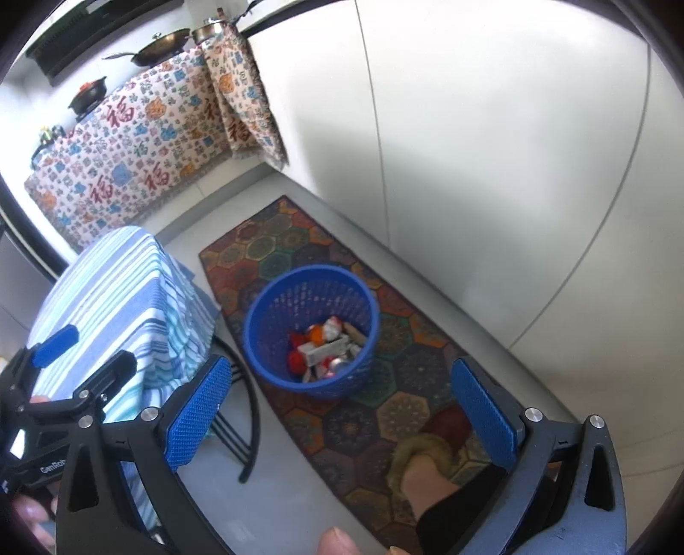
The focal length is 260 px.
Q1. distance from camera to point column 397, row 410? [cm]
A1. Approximately 51.4 cm.

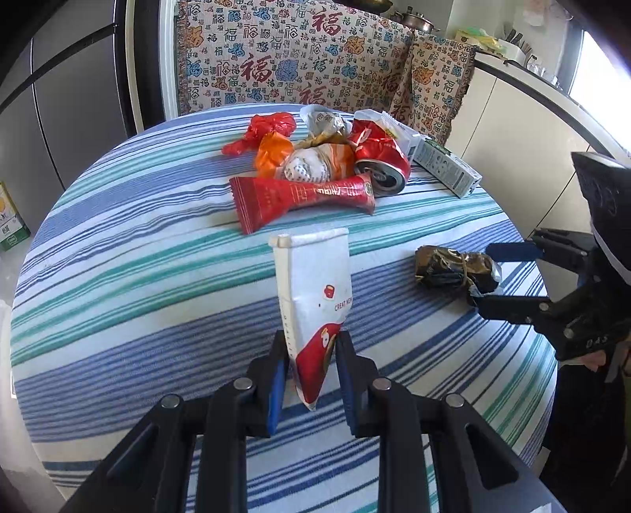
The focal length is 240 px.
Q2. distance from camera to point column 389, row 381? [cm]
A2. Approximately 7.6 cm.

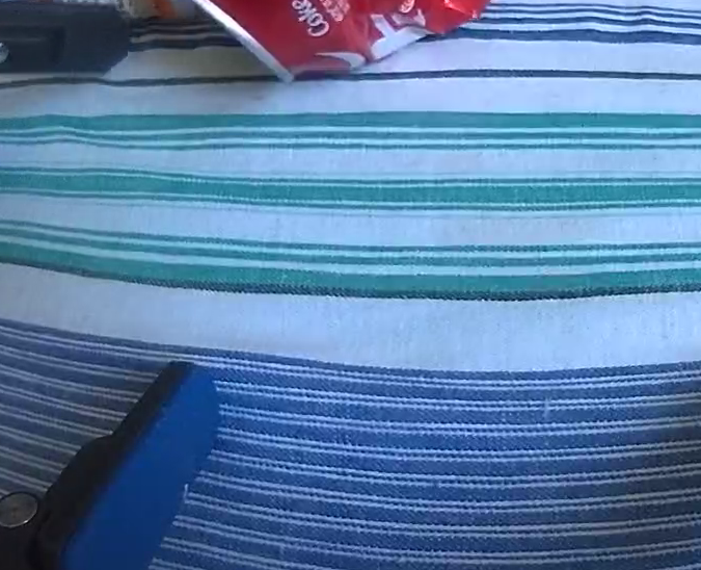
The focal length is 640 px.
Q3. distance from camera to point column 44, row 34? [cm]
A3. Approximately 13.3 cm.

